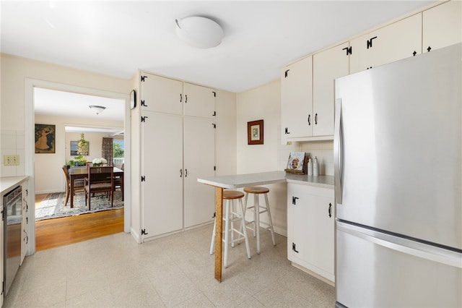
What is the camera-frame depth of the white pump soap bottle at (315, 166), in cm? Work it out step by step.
Edge pixels: (316, 156), (316, 176)
Physical size across the line of sight ~ 22.5 cm
Size in the image = 176 - 156 = 20 px
Focal length ~ 210 px
Distance from the camera = focal length * physical size / size in the image = 210 * 22.5 / 20 = 236.2 cm
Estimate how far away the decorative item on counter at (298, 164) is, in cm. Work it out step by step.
Edge pixels: (284, 170), (307, 170)
Physical size across the line of sight ~ 28.3 cm
Size in the image = 307 - 284 = 23 px
Distance from the camera = focal length * physical size / size in the image = 210 * 28.3 / 23 = 258.4 cm
